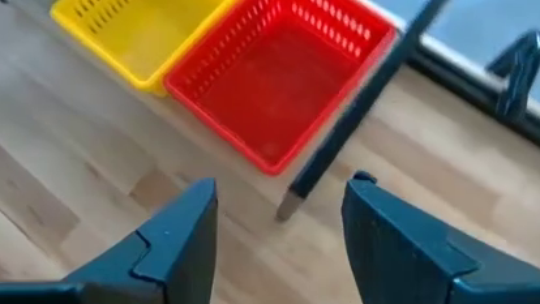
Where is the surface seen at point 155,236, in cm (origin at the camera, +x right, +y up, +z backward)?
(-1.9, -1.4, -7.1)

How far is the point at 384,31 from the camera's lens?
0.34 m

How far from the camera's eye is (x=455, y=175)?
1.358 ft

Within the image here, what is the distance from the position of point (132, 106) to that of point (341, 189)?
0.23 metres

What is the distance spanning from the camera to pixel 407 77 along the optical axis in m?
0.44

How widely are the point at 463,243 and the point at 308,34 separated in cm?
34.8

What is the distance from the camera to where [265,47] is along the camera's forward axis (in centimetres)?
39.7

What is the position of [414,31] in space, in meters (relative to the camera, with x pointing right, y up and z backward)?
(0.089, 0.075, -0.263)

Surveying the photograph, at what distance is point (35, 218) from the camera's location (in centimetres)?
39.6

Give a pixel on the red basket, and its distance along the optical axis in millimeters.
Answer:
(281,69), 395 millimeters

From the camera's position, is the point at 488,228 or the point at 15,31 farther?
the point at 15,31

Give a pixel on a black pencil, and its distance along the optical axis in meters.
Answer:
(378, 81), 0.254 meters

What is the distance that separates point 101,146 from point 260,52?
0.607 feet

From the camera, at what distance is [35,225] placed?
0.39 m

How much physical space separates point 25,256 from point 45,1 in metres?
0.23

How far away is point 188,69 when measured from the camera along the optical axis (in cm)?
32.7

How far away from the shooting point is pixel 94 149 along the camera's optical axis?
1.363 feet

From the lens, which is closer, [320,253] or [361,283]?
[361,283]

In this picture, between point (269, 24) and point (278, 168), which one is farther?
point (269, 24)
